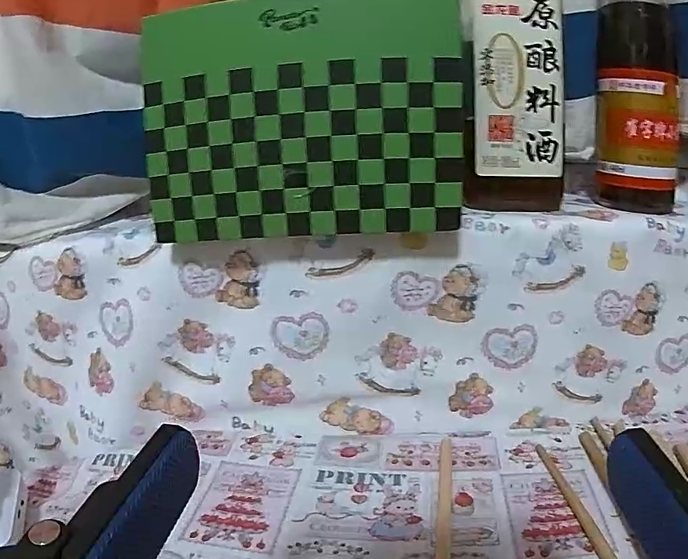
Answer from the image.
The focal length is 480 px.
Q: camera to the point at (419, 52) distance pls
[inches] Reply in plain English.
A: Somewhere near 8.8 in.
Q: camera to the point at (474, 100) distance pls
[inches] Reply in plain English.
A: Somewhere near 11.1 in.
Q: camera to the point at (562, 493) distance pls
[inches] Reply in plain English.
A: Somewhere near 9.4 in.
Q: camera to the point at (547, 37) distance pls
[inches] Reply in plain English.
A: Somewhere near 10.2 in.
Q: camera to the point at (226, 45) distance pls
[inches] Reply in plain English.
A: Somewhere near 9.0 in.
